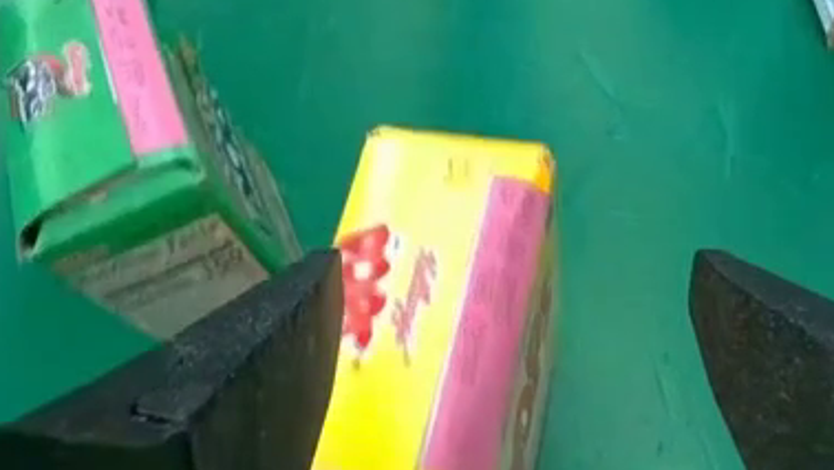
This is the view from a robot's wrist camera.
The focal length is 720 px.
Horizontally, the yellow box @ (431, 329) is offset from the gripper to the left.
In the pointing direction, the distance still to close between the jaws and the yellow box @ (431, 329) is 0.7 cm.
